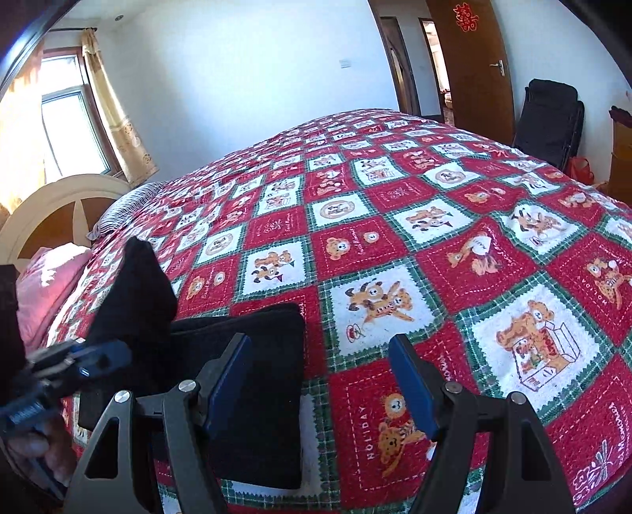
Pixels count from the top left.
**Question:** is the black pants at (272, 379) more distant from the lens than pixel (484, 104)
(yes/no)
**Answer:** No.

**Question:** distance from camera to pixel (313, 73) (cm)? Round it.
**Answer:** 165 cm.

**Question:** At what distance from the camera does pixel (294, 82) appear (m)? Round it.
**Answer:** 1.69 m.

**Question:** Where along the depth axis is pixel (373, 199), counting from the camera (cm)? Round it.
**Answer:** 34 cm.

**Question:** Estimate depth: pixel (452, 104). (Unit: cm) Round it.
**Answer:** 201 cm.

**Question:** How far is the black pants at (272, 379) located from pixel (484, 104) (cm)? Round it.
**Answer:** 272 cm.

